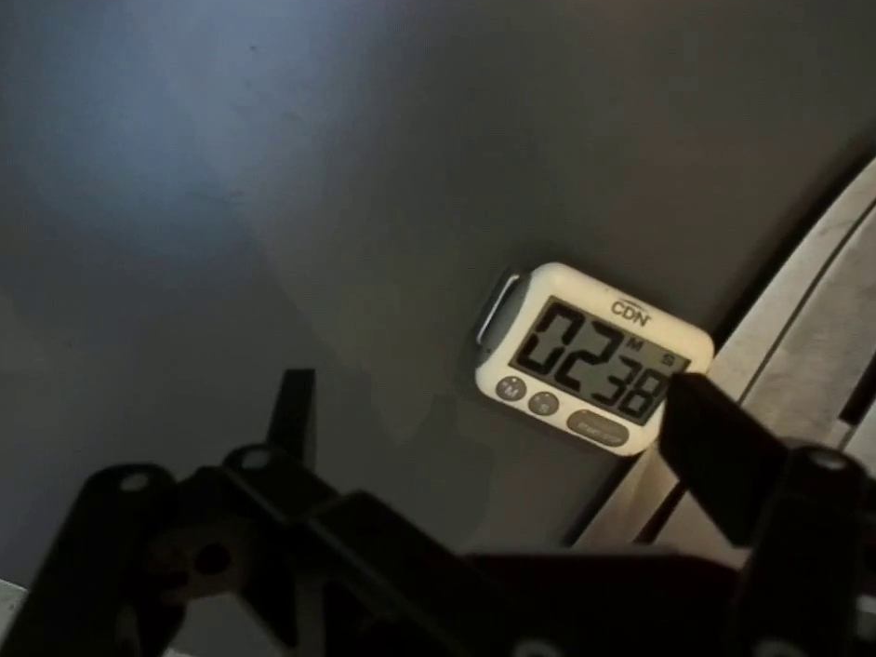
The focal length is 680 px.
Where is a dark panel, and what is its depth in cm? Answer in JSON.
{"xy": [179, 221], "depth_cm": 29.3}
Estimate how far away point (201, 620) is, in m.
0.367
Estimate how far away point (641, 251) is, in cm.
28.0
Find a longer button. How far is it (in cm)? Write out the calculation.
Pixel: (598, 428)
Endpoints: (569, 416), (626, 440)
Span in pixels = √((626 − 569)² + (440 − 416)²) = 62 px
Real span ≈ 2.6 cm
Distance from the camera = focal length × real span / span in pixels = 680 × 2.6 / 62 = 28.5 cm
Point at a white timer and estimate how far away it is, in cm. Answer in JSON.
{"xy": [591, 358], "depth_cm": 27.0}
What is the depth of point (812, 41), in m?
0.250
